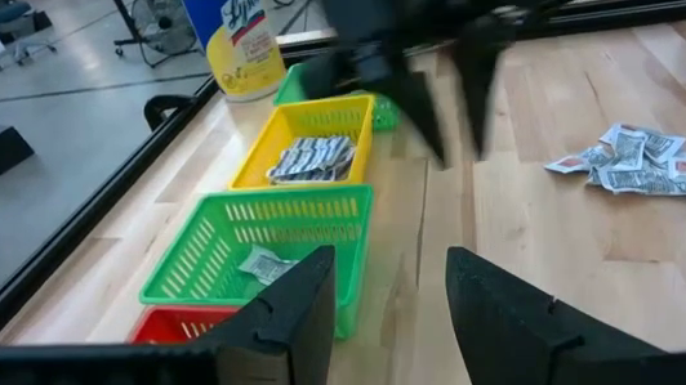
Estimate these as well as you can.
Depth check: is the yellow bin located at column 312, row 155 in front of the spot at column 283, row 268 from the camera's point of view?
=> No.
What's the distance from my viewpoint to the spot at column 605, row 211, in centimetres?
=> The spot at column 605, row 211 is at a depth of 32.4 centimetres.
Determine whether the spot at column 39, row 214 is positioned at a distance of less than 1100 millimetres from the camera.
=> No.
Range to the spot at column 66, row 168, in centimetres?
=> The spot at column 66, row 168 has a depth from the camera of 266.2 centimetres.
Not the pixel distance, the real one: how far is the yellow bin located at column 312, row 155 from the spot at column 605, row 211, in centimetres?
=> Straight-line distance, the yellow bin located at column 312, row 155 to the spot at column 605, row 211: 26.8 centimetres.
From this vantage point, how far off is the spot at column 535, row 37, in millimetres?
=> The range from the camera to the spot at column 535, row 37 is 599 millimetres.
